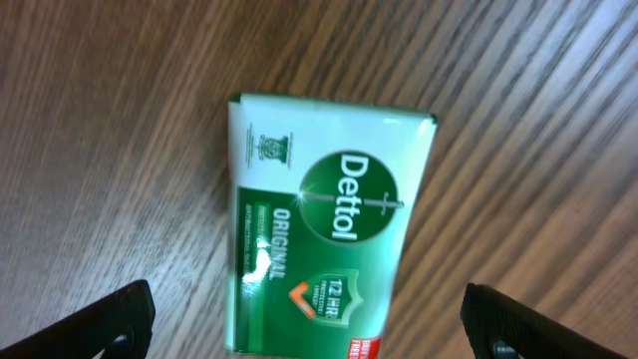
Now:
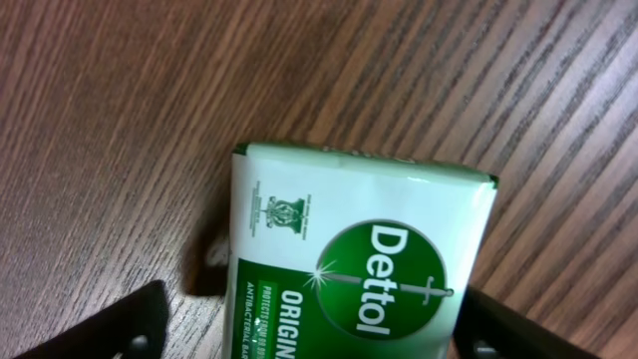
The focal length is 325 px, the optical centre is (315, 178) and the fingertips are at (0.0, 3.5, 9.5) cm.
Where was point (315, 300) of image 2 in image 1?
[299, 215]
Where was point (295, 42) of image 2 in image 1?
[275, 5]
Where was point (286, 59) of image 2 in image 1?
[267, 21]
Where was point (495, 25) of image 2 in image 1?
out of view
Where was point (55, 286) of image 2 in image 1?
[76, 228]
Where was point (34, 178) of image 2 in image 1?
[48, 135]
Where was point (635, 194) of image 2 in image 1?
[549, 130]
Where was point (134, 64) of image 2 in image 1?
[132, 27]
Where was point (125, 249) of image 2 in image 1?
[135, 193]
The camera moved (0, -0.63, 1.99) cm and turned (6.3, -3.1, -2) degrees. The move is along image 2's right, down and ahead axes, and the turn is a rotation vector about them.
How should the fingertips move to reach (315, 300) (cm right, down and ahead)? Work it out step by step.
Match in image 1: (299, 215)
Lens distortion: small
With the camera's turn undone = (299, 215) rotated by (-6.3, 3.1, 2) degrees = (315, 251)
Shift in y = 251 − 300 = -49 px
Pixels from centre = 251 − 178 = 73 px
Depth = (focal length × move down − pixels from centre × move ahead) / shift = (325 × (-0.63) − 73 × 1.99) / (-49) = (-204.75 − 145.27) / (-49) = -350.02 / (-49) = 7.1 cm
Right of the camera = (x − centre x) × depth / focal length = (315 − 315) × 7.1 / 325 = 0.0 cm
Down from the camera = (y − centre y) × depth / focal length = (300 − 178) × 7.1 / 325 = 2.7 cm
Offset = (right, down, depth) − fingertips = (0.0, 2.7, 7.1) − (0.0, 3.5, 9.5) = (0.0, -0.8, -2.4) cm
Between the fingers? maybe
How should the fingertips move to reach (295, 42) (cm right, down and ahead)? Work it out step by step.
Match in image 1: (275, 5)
Lens distortion: small
With the camera's turn undone = (275, 5) rotated by (-6.3, 3.1, 2) degrees = (299, 48)
Shift in y = 48 − 42 = 6 px, too small to triangulate
Depth by eye ≈ 8.7 cm
Right of the camera = (x − centre x) × depth / focal length = (295 − 315) × 8.7 / 325 = -0.5 cm
Down from the camera = (y − centre y) × depth / focal length = (42 − 178) × 8.7 / 325 = -3.6 cm
Offset = (right, down, depth) − fingertips = (-0.5, -3.6, 8.7) − (0.0, 3.5, 9.5) = (-0.5, -7.1, -0.8) cm
Between the fingers? no
